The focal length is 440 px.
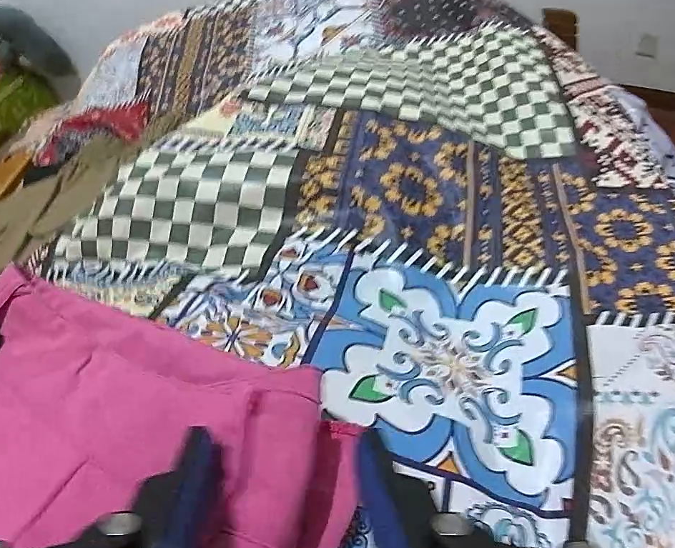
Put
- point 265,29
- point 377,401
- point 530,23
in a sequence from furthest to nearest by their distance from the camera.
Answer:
point 265,29, point 530,23, point 377,401

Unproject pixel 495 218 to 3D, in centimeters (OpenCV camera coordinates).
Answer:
(10.2, -3.8, 27.4)

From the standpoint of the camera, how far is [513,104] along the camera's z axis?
0.342 metres

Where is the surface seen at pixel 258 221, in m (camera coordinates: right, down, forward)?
(-0.048, -0.033, 0.272)

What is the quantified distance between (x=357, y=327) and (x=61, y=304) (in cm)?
14.0

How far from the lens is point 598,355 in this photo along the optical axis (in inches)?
7.38

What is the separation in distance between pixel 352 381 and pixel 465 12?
458 millimetres

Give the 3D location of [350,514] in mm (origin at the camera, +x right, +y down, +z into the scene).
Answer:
(6, 70, 117)

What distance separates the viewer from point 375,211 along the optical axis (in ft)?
0.866

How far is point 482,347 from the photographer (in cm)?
22.3

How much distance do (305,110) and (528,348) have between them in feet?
0.736

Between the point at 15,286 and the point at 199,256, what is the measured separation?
118 millimetres

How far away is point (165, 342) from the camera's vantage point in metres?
0.153

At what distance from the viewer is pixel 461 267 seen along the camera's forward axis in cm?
25.9

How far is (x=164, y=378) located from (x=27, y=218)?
1.360 ft

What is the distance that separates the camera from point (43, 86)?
4.484 ft

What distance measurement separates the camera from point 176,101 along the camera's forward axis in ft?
1.870

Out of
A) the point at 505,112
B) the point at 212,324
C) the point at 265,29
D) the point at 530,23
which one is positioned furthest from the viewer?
the point at 265,29

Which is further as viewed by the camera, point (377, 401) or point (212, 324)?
point (212, 324)

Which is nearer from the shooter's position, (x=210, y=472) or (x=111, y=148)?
(x=210, y=472)

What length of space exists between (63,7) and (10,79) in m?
0.337

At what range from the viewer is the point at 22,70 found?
1254mm

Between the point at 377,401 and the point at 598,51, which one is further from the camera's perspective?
the point at 598,51
